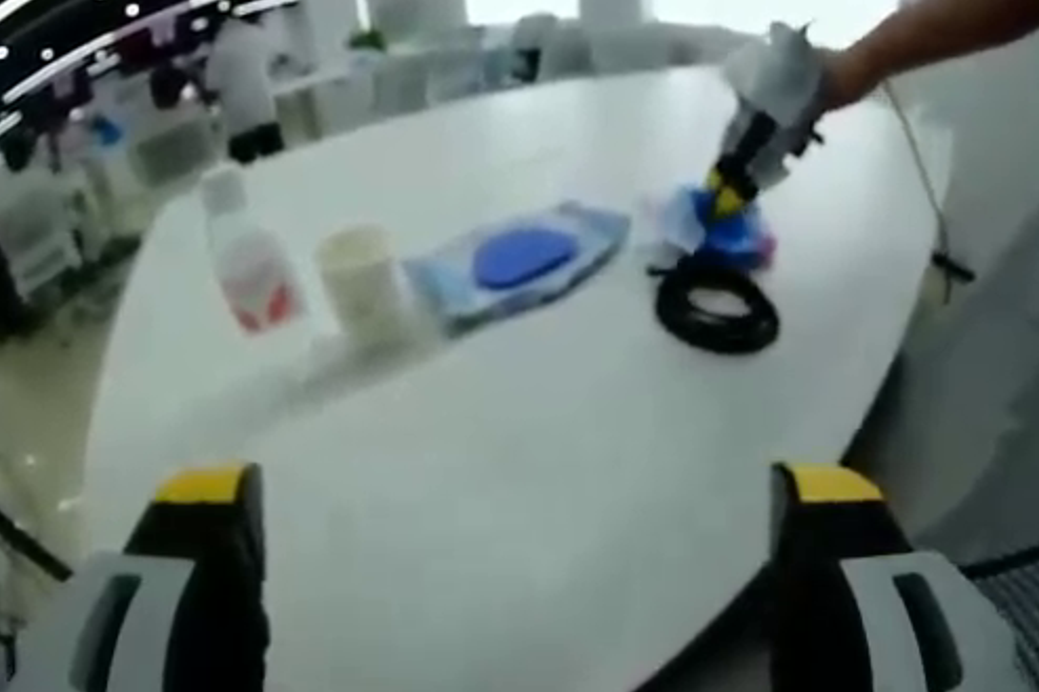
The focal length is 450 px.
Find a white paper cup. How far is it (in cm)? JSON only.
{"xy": [354, 261], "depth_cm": 31.9}
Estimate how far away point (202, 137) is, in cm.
185.8
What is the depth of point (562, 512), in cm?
22.8
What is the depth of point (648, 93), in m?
1.160
